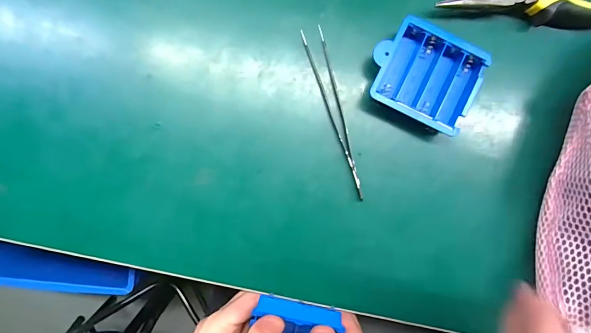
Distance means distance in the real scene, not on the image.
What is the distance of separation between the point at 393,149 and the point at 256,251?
0.430ft

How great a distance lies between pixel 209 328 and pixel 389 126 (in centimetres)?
20.5

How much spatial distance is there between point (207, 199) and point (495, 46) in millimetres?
250

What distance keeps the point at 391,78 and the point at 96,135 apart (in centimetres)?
22.5

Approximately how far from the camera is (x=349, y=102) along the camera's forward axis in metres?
0.258

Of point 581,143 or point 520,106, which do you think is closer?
point 581,143

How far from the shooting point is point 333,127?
25.9 centimetres

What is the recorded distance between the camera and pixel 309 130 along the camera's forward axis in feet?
0.853

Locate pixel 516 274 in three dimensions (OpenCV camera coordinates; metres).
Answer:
(0.162, 0.079, 0.249)

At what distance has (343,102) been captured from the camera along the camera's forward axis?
25.8cm

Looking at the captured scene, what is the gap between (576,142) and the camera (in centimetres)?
23.5

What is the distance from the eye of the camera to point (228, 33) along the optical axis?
0.262m

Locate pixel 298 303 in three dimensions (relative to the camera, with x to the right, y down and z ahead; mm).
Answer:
(2, 105, 261)

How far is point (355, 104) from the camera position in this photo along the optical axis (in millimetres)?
258

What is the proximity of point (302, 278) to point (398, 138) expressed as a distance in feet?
0.426

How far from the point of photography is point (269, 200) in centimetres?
25.9

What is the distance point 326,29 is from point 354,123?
7.5 cm

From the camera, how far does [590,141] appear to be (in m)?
0.223

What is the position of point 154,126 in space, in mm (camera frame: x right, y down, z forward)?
(-107, -30, 258)

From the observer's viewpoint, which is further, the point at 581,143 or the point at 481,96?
the point at 481,96
